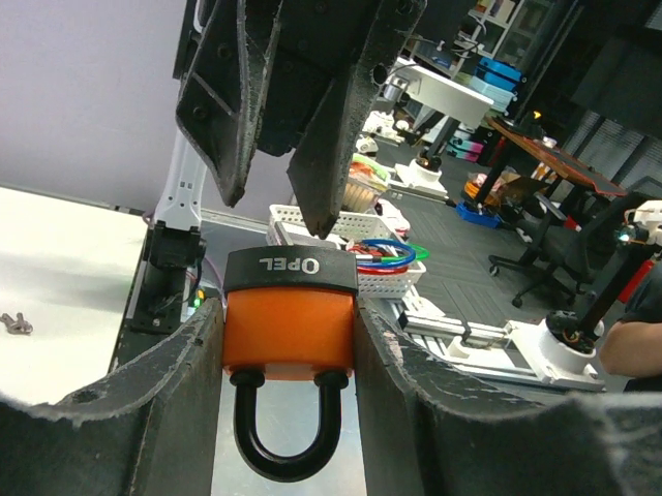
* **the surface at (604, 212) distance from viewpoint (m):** 2.78
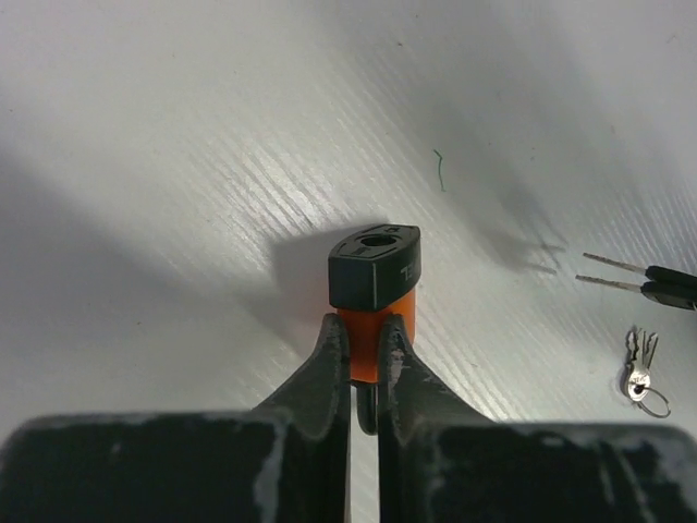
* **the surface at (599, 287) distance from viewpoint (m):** 0.24
